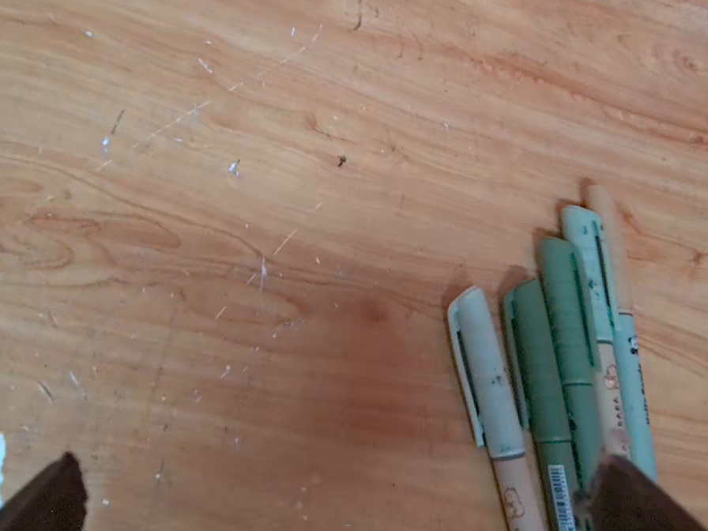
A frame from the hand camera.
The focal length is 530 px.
Q: the depth at the point at 48,250? Answer in a sentence.
A: From the viewpoint of this photo, the point at 48,250 is 190 mm away.
Q: Straight-line distance, the point at 241,240 to the point at 125,11? Answer in a sentence.
A: From the point at 241,240 to the point at 125,11 it is 116 mm.
Q: So how far is the point at 359,389 from the point at 568,513? Answer in a sentence.
A: A straight line from the point at 359,389 to the point at 568,513 would be 84 mm long.
Q: How far away from the viewer does the point at 241,240 sit? Answer in a sentence.
A: The distance between the lens and the point at 241,240 is 211 mm.
Q: Report the depth value at the point at 532,265. Answer in a sentence.
A: In this image, the depth of the point at 532,265 is roughly 244 mm.
Q: Say how far the point at 134,229 is from the point at 48,250. Answer in a sentence.
A: The vector from the point at 134,229 to the point at 48,250 has a length of 30 mm.
